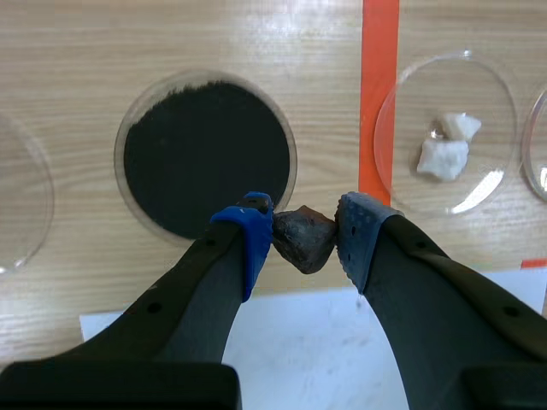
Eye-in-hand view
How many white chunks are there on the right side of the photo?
There are two white chunks.
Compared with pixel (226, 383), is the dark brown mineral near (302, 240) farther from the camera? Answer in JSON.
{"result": true}
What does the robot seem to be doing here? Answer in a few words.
Holding a small object above a table
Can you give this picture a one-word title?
Grasp
